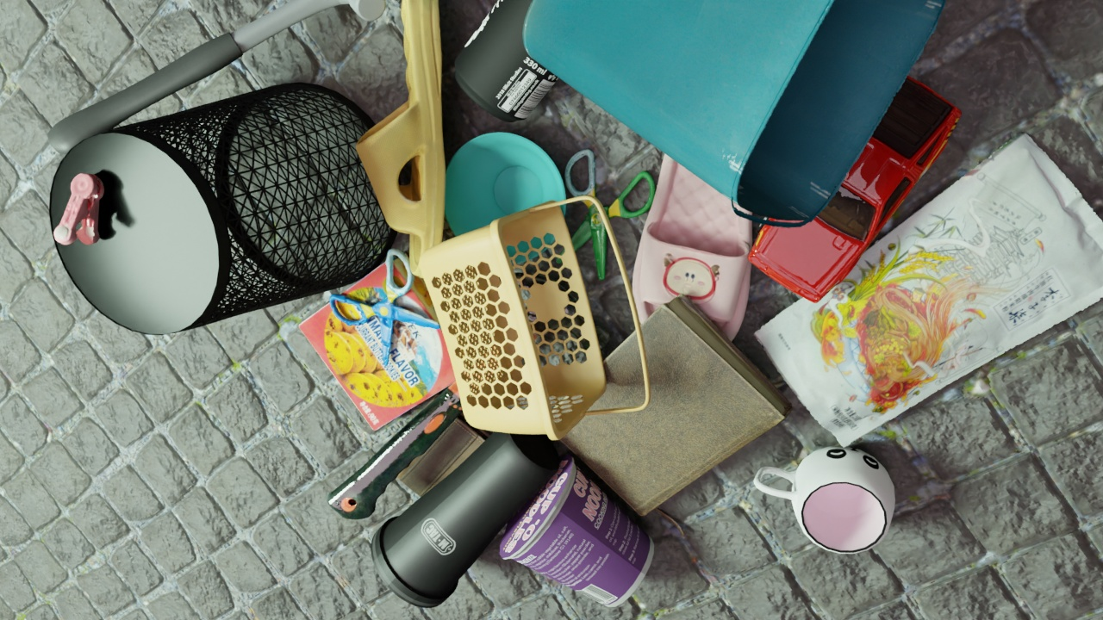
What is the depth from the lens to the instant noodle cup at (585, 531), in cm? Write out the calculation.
Edges: (531, 504), (638, 587)
True size across the line of sight ≈ 13.9 cm
Apparent size = sqrt((638 - 531)^2 + (587 - 504)^2) = 135 px
Focal length ≈ 790 px
Distance from the camera = focal length * true size / apparent size = 790 * 13.9 / 135 = 81.3 cm
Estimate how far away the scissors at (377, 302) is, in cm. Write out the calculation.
Edges: (334, 316), (408, 259)
True size across the line of sight ≈ 9.5 cm
Apparent size = sqrt((408 - 334)^2 + (316 - 259)^2) = 93 px
Distance from the camera = focal length * true size / apparent size = 790 * 9.5 / 93 = 80.7 cm
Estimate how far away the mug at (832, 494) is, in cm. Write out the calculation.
Edges: (752, 483), (893, 483)
True size across the line of sight ≈ 12.9 cm
Apparent size = 893 - 752 = 141 px
Distance from the camera = focal length * true size / apparent size = 790 * 12.9 / 141 = 72.3 cm
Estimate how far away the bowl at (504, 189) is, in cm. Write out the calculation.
Edges: (445, 214), (561, 174)
True size across the line of sight ≈ 11.6 cm
Apparent size = sqrt((561 - 445)^2 + (214 - 174)^2) = 123 px
Distance from the camera = focal length * true size / apparent size = 790 * 11.6 / 123 = 74.5 cm
